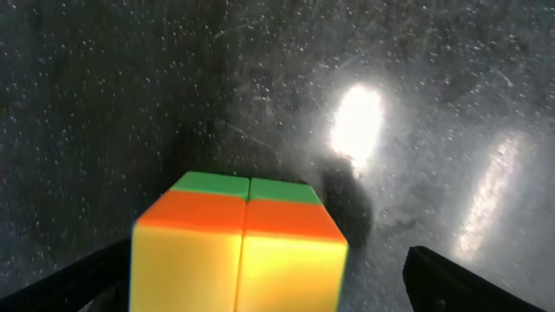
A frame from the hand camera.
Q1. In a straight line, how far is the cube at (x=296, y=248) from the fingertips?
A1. ~1.2 in

